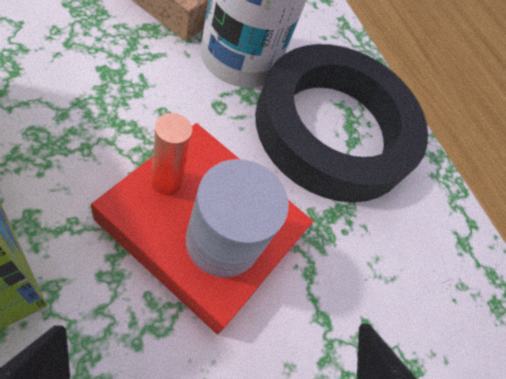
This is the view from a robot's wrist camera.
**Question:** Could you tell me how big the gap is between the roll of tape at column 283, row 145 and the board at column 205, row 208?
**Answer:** around 2.5cm

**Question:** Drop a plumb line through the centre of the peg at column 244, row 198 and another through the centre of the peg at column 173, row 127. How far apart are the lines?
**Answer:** around 4.4cm

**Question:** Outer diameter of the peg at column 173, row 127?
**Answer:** around 1.6cm

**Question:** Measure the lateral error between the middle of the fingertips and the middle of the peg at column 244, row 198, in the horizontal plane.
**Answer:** around 6.6cm

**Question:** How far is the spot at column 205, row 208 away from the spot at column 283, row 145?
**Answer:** around 9.8cm

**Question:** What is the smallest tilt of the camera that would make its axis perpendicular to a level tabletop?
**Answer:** around 32°

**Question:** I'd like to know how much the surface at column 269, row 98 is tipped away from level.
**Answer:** around 0°

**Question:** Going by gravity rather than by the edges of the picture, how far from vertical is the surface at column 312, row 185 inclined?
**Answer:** around 0°

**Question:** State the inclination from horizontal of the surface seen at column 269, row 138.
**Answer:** around 90°

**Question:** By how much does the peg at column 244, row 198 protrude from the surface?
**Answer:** around 4.8cm

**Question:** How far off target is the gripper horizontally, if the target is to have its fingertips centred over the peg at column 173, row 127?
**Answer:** around 9.6cm

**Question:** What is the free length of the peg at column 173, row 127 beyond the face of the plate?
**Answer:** around 4.8cm

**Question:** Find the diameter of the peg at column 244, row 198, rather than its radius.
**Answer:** around 3.8cm

